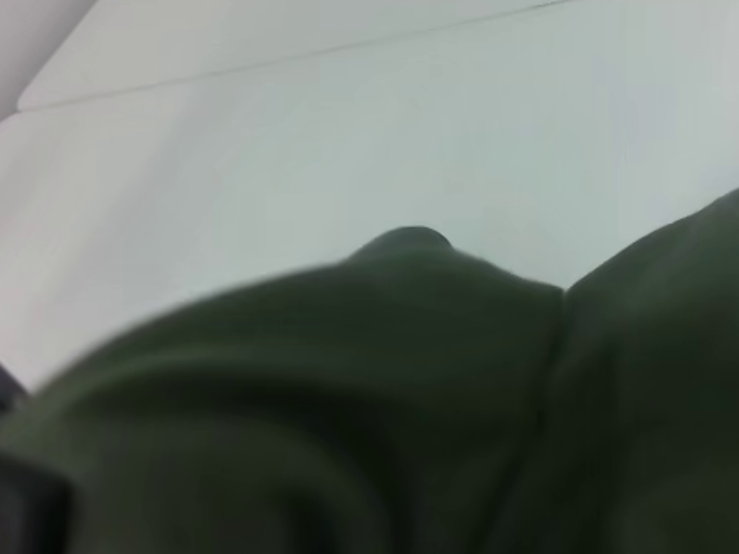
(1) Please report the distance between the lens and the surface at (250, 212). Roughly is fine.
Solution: About 53 centimeters
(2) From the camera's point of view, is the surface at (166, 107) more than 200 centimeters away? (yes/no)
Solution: No
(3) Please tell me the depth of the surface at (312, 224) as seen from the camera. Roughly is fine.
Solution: About 49 centimeters
